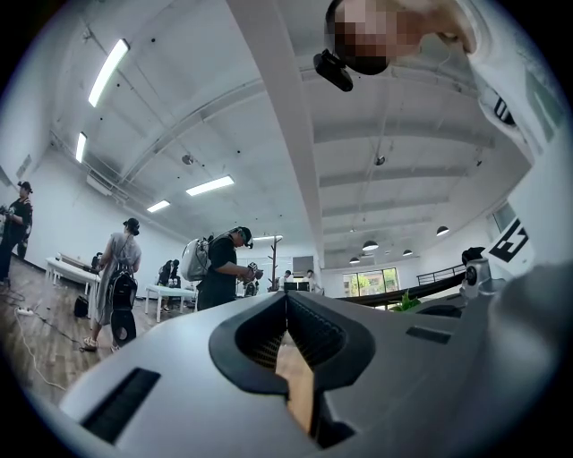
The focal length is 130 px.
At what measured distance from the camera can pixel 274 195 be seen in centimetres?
385.5

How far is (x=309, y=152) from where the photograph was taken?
40.67 inches

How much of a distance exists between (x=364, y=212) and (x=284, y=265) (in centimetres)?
362.3

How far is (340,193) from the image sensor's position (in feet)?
12.112

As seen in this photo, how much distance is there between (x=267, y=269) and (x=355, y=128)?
17.659 feet

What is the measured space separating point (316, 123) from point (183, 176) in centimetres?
344.6

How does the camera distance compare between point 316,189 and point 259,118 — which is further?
point 259,118

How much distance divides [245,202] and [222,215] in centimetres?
132.2

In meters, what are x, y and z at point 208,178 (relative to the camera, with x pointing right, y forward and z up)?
(-1.970, 3.150, 1.291)

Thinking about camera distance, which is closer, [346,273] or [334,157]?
[334,157]

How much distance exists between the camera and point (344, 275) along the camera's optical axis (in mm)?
5837

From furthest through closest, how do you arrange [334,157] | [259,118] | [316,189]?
1. [334,157]
2. [259,118]
3. [316,189]

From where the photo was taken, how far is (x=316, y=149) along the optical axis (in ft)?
8.219

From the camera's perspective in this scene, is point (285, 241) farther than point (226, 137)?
Yes

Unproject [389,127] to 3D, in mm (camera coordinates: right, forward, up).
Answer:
(2029, 1822, 1922)

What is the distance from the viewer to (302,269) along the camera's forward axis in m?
5.158

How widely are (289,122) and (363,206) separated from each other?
4.304 metres

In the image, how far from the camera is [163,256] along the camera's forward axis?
4.606 m

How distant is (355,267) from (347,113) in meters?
6.047

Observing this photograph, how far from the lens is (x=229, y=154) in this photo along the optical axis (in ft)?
8.437

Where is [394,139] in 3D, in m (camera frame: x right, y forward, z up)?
(2.244, 1.984, 1.802)

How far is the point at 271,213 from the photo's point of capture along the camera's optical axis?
4.715m

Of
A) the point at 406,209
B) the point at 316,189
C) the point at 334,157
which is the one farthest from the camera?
the point at 406,209
